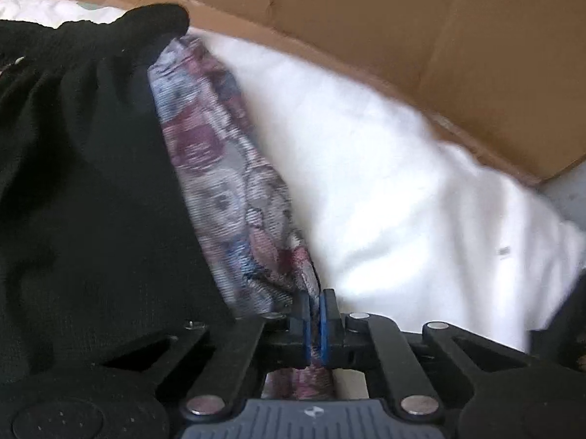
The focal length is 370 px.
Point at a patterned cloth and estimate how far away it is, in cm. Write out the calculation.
Location: (242, 185)
Edges: (183, 196), (270, 164)
Apparent span = √((270 - 183)² + (196 - 164)²) = 93 px
Actual span ≈ 4.2 cm
Depth = focal length · actual span / apparent span = 370 · 4.2 / 93 = 16.7 cm
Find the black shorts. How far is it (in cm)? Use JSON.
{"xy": [55, 175], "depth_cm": 16.1}
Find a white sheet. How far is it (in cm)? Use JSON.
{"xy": [394, 200], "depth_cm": 17.6}
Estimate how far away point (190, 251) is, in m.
0.16
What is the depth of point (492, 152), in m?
0.22
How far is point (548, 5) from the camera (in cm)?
11.6
